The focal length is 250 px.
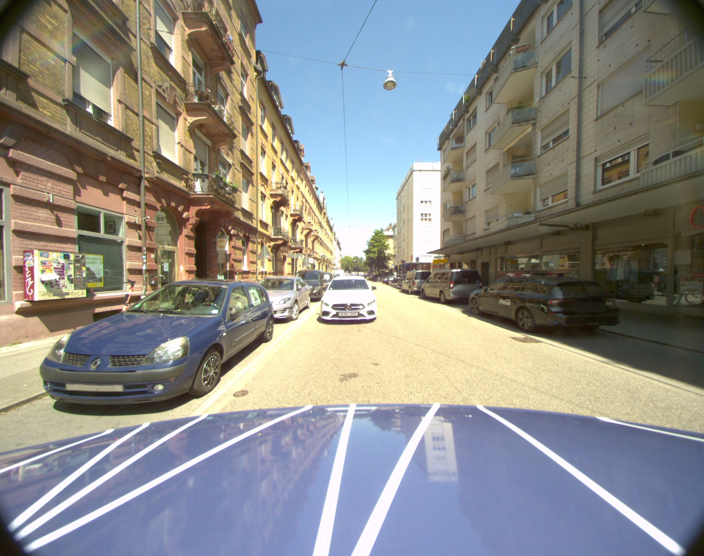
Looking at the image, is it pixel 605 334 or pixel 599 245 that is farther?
pixel 599 245

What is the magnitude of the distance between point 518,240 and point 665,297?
6857mm

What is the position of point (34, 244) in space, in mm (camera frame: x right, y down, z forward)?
(-6657, -761, 5157)

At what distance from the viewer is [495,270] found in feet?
55.5

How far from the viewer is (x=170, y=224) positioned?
9271mm

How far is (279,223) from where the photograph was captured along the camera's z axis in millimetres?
22421

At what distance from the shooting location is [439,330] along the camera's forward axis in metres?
7.31

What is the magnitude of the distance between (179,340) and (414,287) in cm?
1658

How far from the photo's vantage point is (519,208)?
1480cm

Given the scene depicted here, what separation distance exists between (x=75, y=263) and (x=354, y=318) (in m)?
7.01

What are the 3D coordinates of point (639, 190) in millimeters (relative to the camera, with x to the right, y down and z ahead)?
(9251, -2911, 7988)

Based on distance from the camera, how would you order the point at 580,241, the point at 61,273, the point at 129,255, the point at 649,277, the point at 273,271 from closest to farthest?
the point at 61,273
the point at 129,255
the point at 649,277
the point at 580,241
the point at 273,271

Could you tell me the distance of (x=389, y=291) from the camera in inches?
954

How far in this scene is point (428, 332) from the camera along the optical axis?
6.96 meters

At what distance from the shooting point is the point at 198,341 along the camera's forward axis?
3.10 meters

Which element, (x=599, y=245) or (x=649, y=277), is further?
(x=599, y=245)

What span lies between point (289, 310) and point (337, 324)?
1.62m

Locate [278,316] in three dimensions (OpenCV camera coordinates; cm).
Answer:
(-218, 104, 721)

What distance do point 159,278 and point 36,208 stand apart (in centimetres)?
483

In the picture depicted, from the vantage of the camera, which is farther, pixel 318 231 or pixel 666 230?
pixel 318 231

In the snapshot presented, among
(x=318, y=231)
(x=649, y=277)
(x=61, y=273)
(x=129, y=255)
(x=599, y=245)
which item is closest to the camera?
(x=61, y=273)

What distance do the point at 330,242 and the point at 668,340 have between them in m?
70.9

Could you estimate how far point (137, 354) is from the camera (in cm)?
266
